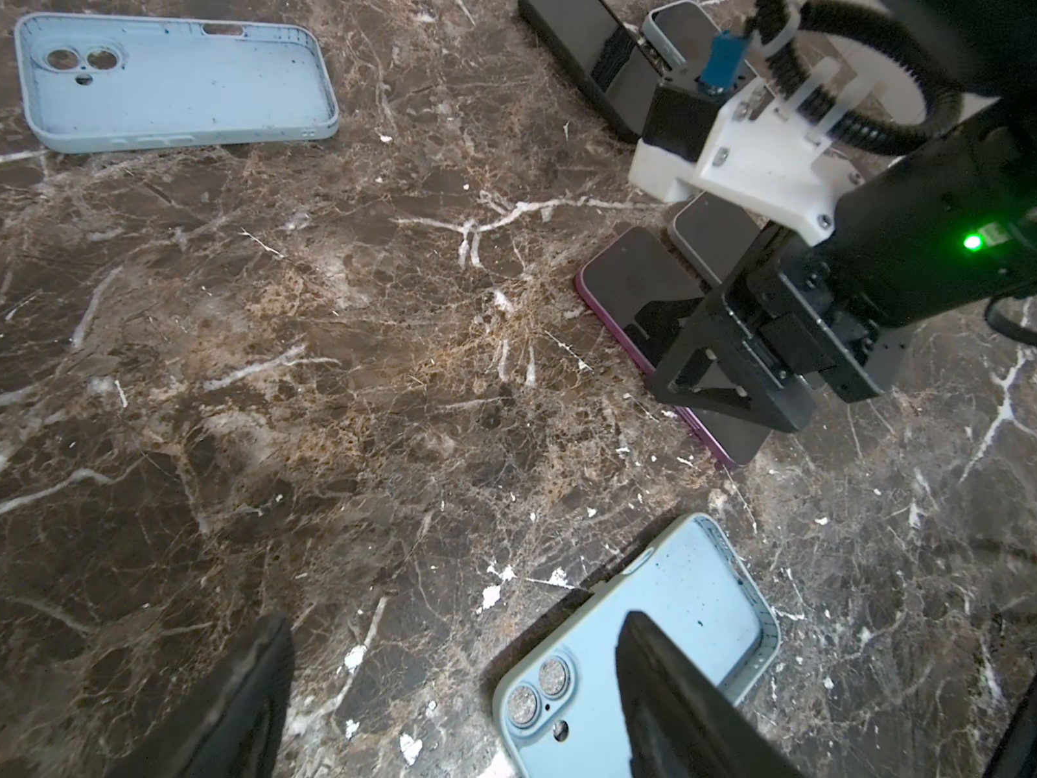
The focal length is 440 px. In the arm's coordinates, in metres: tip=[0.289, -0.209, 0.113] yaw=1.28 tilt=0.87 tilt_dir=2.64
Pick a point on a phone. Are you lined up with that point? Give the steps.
Phone: pixel (582, 30)
Where the gripper would land if lowered straight down: (389, 608)
Offset right in the image ≈ 0.128 m
Offset up in the image ≈ 0.382 m
Image right, in the arm's axes = (cos(yaw), sin(yaw)) = (cos(1.28), sin(1.28)) = (0.287, 0.958)
Image up, in the arm's axes = (-sin(yaw), cos(yaw)) = (-0.958, 0.287)
Move = offset right · image right + offset up · image up = 0.128 · (0.287, 0.958) + 0.382 · (-0.958, 0.287) = (-0.329, 0.232) m
New position = tip + move = (0.289, -0.209) + (-0.329, 0.232) = (-0.040, 0.023) m
Length of the move = √((-0.329)² + 0.232²) = 0.403 m
Lined up (within 0.02 m)? 0.403 ≥ 0.02, so no
